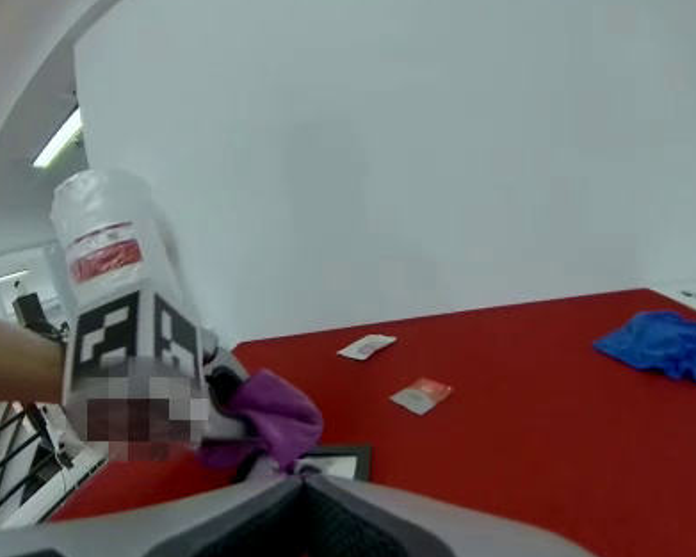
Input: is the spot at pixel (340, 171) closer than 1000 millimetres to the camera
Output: Yes
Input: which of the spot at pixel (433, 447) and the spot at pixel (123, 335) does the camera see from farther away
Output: The spot at pixel (433, 447)
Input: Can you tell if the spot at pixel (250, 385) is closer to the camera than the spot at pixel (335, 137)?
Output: Yes
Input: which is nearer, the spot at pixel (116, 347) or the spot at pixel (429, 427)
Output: The spot at pixel (116, 347)
